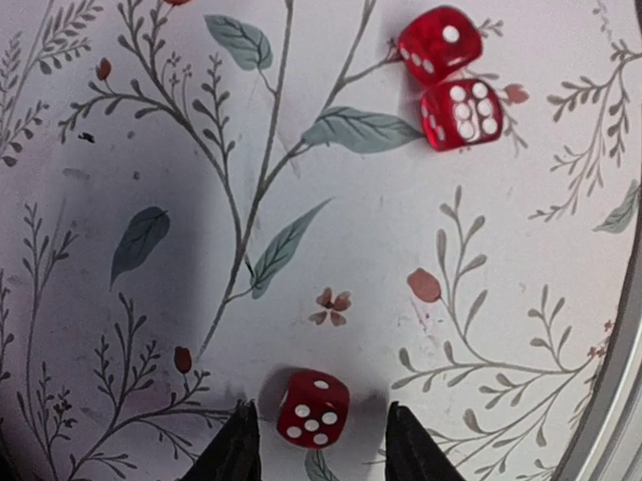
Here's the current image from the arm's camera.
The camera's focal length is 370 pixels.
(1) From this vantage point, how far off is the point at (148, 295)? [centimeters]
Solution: 9.4 cm.
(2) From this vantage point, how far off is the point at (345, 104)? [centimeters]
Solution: 8.9 cm.
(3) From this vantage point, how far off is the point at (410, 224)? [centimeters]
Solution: 9.4 cm.
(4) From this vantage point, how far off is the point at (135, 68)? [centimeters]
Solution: 8.6 cm.
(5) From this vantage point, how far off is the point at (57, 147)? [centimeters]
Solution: 8.8 cm.
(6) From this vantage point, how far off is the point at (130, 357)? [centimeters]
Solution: 9.6 cm.
